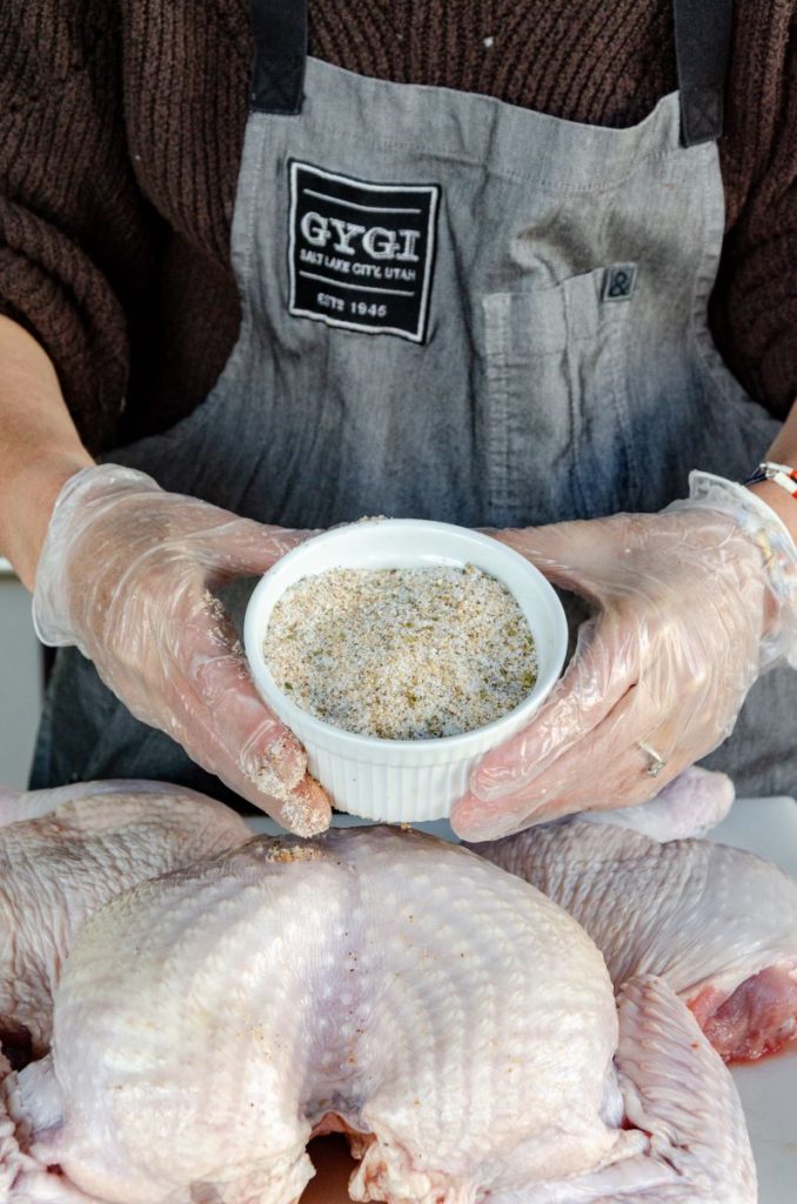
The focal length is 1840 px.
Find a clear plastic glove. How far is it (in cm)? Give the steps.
Position in the image: (171, 628)
Opposite edges: (73, 475), (305, 834)
Size in the image = √((305 - 73)² + (834 - 475)²) = 427 px
True size ≈ 13.3 cm
Distance from the camera = focal length · true size / size in the image = 1840 · 13.3 / 427 = 57.3 cm
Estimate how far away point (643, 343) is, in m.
0.71
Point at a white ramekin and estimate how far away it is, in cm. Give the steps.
Position in the image: (376, 757)
Opposite edges: (374, 817), (432, 523)
Size in the image = √((432 - 374)² + (817 - 523)²) = 300 px
True size ≈ 8.5 cm
Distance from the camera = focal length · true size / size in the image = 1840 · 8.5 / 300 = 52.1 cm
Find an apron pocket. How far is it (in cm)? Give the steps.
Position in the image: (558, 401)
Opposite edges: (549, 521), (568, 279)
Size in the image = √((568 - 549)² + (521 - 279)²) = 243 px
True size ≈ 9.3 cm
Distance from the camera = focal length · true size / size in the image = 1840 · 9.3 / 243 = 70.4 cm
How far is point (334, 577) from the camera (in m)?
0.54
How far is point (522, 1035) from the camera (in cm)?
52.4
